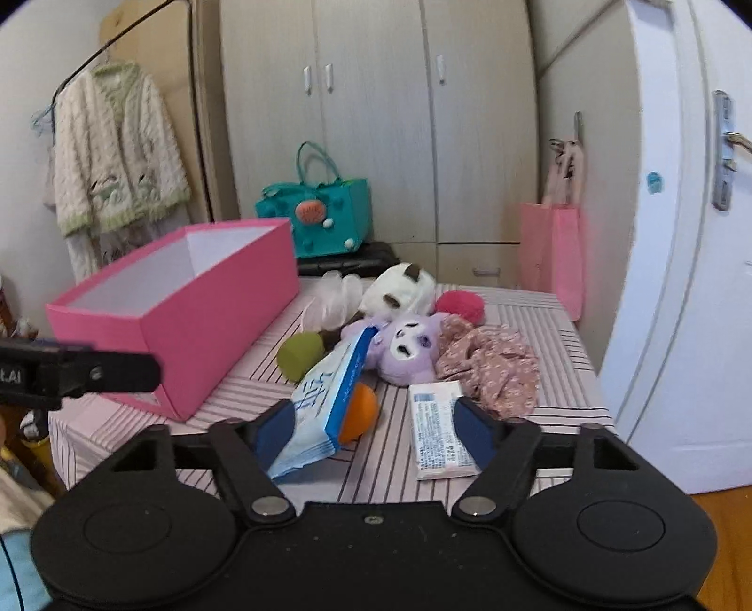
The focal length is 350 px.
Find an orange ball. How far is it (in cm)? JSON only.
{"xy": [360, 416], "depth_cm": 24.6}
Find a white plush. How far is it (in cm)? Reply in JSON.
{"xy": [400, 289], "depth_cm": 36.2}
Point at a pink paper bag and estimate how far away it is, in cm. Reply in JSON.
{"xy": [552, 249], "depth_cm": 68.7}
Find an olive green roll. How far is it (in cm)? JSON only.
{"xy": [301, 355], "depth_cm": 31.8}
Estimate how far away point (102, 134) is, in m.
0.787
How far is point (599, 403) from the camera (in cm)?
26.9
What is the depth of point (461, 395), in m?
0.262
